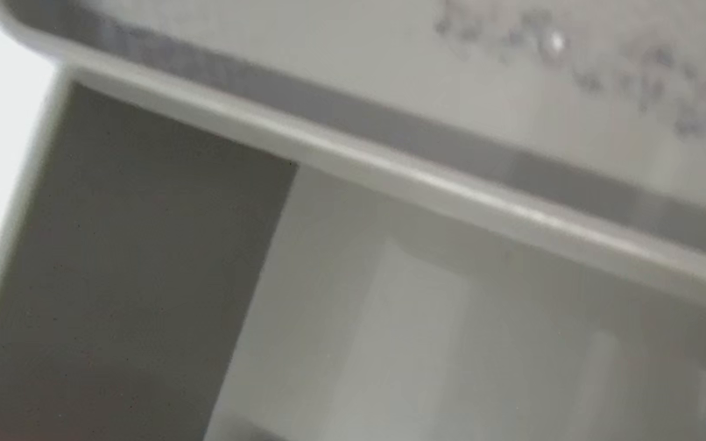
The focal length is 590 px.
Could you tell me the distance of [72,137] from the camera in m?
0.108

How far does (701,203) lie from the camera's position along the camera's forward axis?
0.187 ft

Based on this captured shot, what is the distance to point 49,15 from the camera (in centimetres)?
10.0

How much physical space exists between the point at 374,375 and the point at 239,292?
3.5cm

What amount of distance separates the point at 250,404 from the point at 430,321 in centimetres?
4.5

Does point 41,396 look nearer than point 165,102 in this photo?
No

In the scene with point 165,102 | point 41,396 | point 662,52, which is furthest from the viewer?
point 41,396

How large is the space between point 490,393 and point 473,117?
63mm

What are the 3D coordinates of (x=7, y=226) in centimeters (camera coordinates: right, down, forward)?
(-5.0, 0.2, 10.8)

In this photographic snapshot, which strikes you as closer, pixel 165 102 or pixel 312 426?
pixel 165 102

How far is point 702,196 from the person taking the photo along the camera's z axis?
5.7cm

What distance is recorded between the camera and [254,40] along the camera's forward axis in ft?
0.287

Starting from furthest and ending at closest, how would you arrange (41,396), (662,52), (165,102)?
1. (41,396)
2. (165,102)
3. (662,52)

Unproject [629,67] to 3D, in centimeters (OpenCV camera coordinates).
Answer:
(3.2, -1.7, 6.5)

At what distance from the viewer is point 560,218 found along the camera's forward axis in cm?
5.8

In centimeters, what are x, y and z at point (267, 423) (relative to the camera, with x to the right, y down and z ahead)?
(-1.8, 4.2, 13.4)

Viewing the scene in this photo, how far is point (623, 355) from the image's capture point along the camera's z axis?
0.104 m

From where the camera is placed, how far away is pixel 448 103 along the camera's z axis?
7.4cm

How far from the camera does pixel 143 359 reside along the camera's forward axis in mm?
127

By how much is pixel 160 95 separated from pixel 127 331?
0.178 feet

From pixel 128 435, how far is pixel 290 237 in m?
0.049

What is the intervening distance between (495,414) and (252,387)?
0.056 metres
